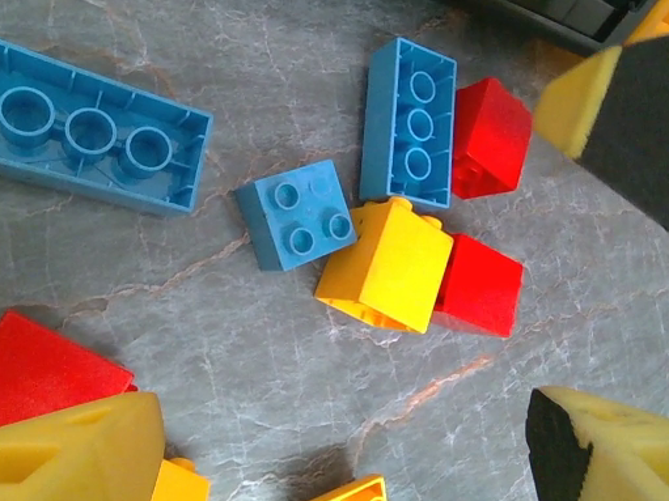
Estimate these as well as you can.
Ignoring sideways offset, the long blue brick located at (32, 119) is ahead of the fingertips along the gripper's pointing direction by 0.07 metres.
Moving straight along its axis, the tool tip reaches the level of the large orange-yellow block located at (180, 496) after 0.03 metres.
Measured along the approach axis, the fingertips are short of the yellow brick located at (384, 277) by 0.08 metres.
In the wrist camera view, aligning the jaws with the long blue brick located at (32, 119) takes a move of 0.09 metres left and 0.04 metres up.
Aiming the end effector at the large orange-yellow block located at (180, 496) requires, in the camera image, a move down.
